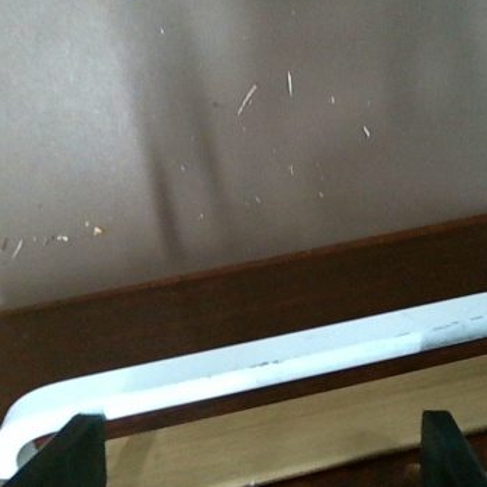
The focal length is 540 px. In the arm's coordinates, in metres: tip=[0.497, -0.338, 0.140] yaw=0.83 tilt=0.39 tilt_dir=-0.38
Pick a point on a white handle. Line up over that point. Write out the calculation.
White handle: pixel (203, 375)
Where the gripper would land: (233, 226)
Error right in the image ≈ -0.015 m
Error up in the image ≈ 0.019 m (as if seen from straight overhead; perspective puts the point's pixel below the landing spot)
Image right, in the arm's axes = (cos(yaw), sin(yaw)) = (cos(0.83), sin(0.83)) = (0.675, 0.738)
Image up, in the arm's axes = (-sin(yaw), cos(yaw)) = (-0.738, 0.675)
Move = error right × image right + error up × image up = -0.015 × (0.675, 0.738) + 0.019 × (-0.738, 0.675) = (-0.024, 0.002) m
Target = tip + move = (0.497, -0.338) + (-0.024, 0.002) = (0.473, -0.336) m
Length of the move = √((-0.024)² + 0.002²) = 0.024 m
Lined up to begin with (within 0.02 m)? 0.024 ≥ 0.02, so no
